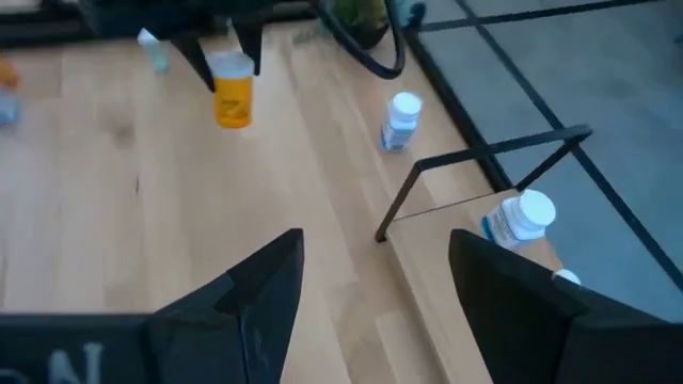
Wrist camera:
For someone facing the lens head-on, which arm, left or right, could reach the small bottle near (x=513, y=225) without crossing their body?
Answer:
Left
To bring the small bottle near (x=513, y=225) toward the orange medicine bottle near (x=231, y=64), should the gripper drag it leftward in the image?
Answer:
Yes
